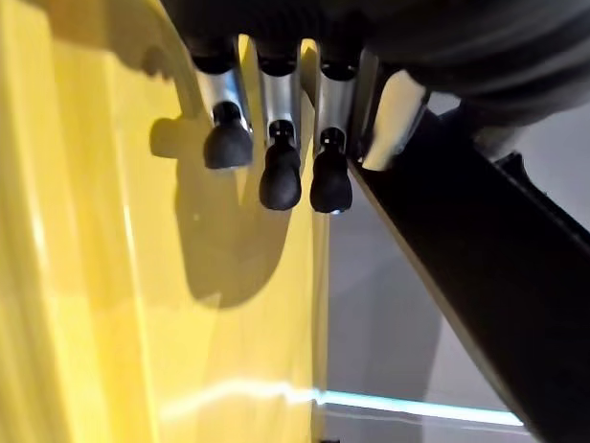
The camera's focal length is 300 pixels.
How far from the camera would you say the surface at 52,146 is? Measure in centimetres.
8.5
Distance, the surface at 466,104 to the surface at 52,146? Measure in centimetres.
11.2
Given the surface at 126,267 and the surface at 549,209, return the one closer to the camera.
surface at 549,209
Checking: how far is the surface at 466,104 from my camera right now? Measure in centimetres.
8.2
